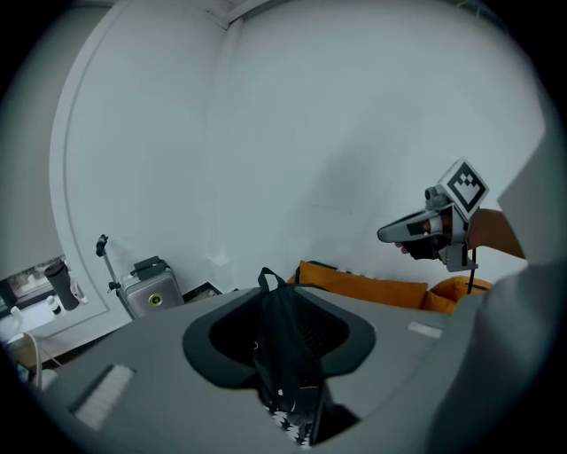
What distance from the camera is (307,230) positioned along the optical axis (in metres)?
0.699

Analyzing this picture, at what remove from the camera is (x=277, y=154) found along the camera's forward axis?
687mm

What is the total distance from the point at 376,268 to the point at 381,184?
395mm

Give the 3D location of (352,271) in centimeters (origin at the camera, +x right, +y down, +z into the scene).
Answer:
(35.6, 23.9, 62.2)

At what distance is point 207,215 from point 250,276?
0.633 meters

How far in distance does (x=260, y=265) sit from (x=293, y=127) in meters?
0.898

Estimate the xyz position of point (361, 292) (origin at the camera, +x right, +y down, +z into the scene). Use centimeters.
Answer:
(30.1, 25.8, 44.0)

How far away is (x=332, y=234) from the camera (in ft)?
2.098

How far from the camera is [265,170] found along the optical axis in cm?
74.5

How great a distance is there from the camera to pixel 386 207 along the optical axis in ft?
1.642

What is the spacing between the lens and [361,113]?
1.487 ft

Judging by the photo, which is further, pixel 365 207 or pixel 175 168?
pixel 175 168

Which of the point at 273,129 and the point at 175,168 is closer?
the point at 273,129

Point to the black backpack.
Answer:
(282, 355)

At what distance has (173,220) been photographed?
2.750 ft

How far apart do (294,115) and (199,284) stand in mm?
1565

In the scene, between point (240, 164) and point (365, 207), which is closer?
point (365, 207)

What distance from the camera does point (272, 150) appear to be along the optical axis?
69.6 centimetres
